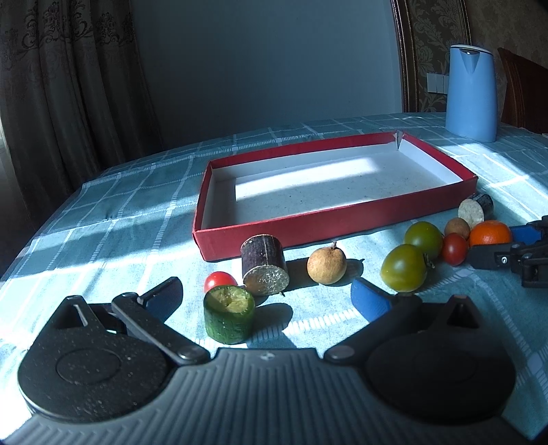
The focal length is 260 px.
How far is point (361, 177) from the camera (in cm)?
32.0
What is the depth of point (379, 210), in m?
0.217
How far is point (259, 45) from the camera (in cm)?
96.1
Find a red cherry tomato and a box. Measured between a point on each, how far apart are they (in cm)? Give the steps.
Red cherry tomato: at (218, 278), depth ≈ 17.2 cm
Box: at (326, 189), depth ≈ 30.5 cm
Difference across the image ≈ 13.1 cm
Depth difference = 30.5 - 17.2 = 13.3 cm
Total distance = √(difference across the image² + depth difference²) = √(13.1² + 13.3²) = 18.7 cm
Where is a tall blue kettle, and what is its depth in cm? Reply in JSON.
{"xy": [472, 115], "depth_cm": 40.9}
